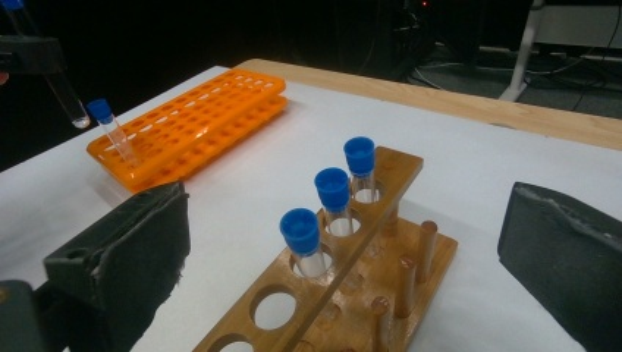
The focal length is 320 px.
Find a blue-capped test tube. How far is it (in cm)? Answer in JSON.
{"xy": [298, 222], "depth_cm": 14.1}
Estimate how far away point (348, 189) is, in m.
0.15
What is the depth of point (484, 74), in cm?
177.0
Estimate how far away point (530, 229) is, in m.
0.07
